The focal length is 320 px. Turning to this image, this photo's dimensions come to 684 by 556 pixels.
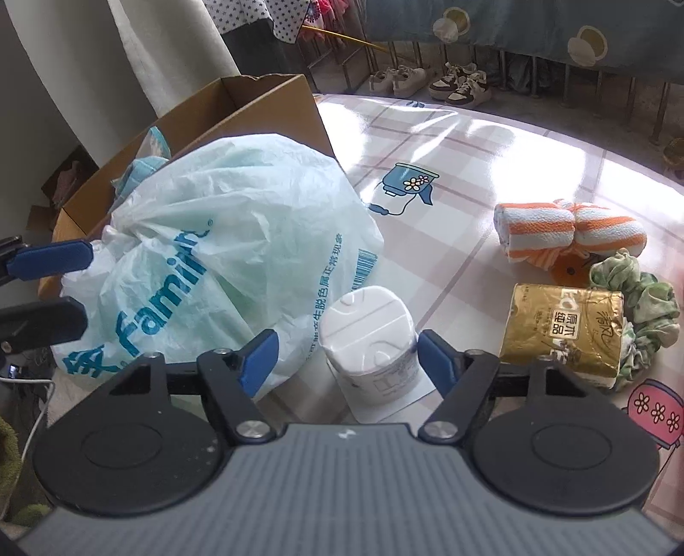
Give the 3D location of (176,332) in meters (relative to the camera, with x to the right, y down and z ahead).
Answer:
(-0.090, 0.037, 0.148)

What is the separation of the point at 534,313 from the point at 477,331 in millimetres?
48

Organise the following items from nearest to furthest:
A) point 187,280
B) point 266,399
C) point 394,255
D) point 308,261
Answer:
point 187,280, point 308,261, point 266,399, point 394,255

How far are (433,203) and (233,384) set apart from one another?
256 mm

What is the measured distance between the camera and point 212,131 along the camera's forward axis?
0.890ft

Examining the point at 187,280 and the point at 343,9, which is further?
the point at 343,9

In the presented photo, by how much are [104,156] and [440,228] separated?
95.0cm

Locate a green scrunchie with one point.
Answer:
[646, 308]

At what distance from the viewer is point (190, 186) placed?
189 mm

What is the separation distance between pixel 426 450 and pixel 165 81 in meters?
0.95

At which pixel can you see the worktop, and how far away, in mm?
(492, 171), 292 mm

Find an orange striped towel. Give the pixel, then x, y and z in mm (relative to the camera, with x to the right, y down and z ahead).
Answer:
[564,231], at (151, -21, 184)

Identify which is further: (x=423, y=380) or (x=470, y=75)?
(x=470, y=75)

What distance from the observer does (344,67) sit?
1348 mm

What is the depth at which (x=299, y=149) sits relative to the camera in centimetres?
22.8

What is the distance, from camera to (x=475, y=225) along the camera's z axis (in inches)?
10.24

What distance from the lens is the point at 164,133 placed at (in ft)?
1.49

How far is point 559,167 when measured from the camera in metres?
0.27

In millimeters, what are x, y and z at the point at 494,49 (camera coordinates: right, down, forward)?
(628, -909, 1038)

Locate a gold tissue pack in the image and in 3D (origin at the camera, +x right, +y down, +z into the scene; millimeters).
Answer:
[564,332], at (126, 40, 151)

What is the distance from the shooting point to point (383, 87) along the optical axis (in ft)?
4.24
